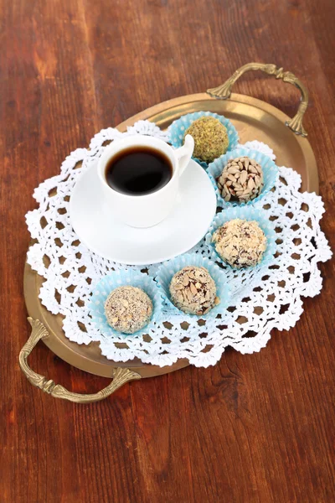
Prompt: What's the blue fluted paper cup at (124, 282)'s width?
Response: 5.9 cm.

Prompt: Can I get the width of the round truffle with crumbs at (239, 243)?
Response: 4.4 cm.

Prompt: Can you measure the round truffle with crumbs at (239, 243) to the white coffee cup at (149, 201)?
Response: 8.2 cm.

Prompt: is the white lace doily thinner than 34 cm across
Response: Yes.

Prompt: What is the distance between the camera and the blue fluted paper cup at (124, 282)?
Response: 64.4 cm.

